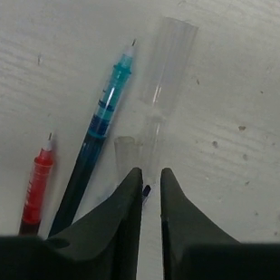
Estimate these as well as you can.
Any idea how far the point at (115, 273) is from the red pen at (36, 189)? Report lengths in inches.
4.3 inches
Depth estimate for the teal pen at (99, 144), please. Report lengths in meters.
0.172 meters
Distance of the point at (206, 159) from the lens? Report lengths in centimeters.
18.1 centimeters
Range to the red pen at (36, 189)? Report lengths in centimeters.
17.9 centimeters
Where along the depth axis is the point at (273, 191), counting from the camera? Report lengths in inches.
7.4 inches
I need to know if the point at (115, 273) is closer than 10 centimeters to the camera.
Yes
